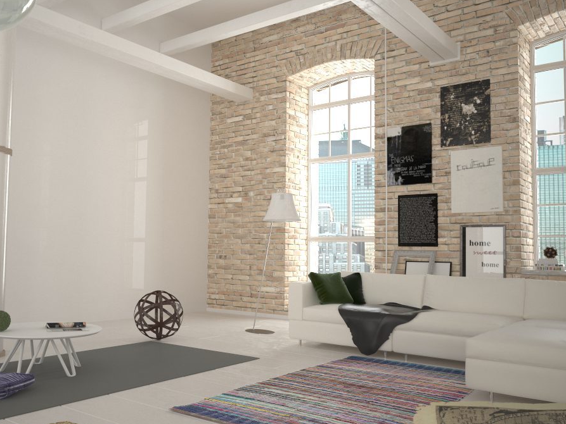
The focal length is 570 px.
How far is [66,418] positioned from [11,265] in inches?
157

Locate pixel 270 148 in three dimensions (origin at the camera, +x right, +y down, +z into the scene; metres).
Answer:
(-0.21, -1.00, 8.98)

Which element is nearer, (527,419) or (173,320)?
(527,419)

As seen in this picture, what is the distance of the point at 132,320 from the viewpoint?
7787mm

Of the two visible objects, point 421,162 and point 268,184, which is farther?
point 268,184

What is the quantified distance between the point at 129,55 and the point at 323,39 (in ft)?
9.88

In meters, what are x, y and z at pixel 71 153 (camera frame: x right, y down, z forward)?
(-2.82, -0.79, 7.26)

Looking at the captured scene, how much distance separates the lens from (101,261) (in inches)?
300

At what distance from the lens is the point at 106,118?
780cm

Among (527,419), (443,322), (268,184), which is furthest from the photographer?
(268,184)

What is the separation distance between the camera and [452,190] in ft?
24.2

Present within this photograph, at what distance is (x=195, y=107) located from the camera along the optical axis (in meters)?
9.41

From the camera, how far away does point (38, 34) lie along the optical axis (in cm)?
691

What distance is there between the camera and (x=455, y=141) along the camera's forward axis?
7.43m

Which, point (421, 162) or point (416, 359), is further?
point (421, 162)

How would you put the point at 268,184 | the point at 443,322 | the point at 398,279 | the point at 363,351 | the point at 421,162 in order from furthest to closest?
the point at 268,184 → the point at 421,162 → the point at 398,279 → the point at 363,351 → the point at 443,322

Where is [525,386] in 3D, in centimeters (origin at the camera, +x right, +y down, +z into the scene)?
(154, 113, 386)

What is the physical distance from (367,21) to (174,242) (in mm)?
4341

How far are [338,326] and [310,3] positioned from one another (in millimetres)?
4068

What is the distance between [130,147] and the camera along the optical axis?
815cm

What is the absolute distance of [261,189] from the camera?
9017 mm

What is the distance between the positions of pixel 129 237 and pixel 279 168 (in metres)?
2.54

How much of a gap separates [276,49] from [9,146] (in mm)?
5137
